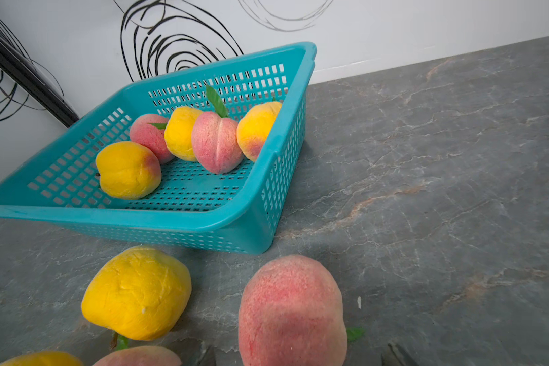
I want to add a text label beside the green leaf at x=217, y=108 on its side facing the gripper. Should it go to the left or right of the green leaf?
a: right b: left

a: right

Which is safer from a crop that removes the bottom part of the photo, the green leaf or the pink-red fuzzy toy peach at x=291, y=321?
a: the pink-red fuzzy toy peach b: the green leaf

b: the green leaf

